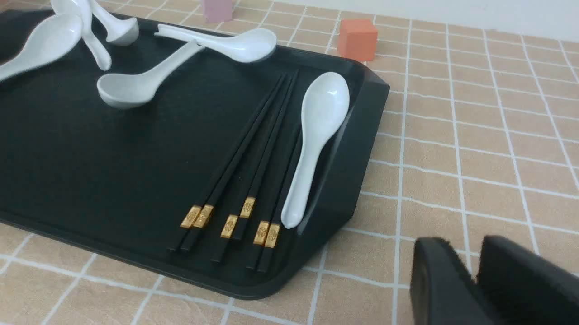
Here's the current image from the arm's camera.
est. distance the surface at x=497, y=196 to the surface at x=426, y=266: 26.3 centimeters.
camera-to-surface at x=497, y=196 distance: 32.9 centimeters.
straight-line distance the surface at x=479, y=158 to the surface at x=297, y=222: 18.3 centimeters.
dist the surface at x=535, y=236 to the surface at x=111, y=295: 29.4 centimeters.
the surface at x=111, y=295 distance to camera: 25.1 centimeters.
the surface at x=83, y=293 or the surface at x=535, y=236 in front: The surface at x=83, y=293.
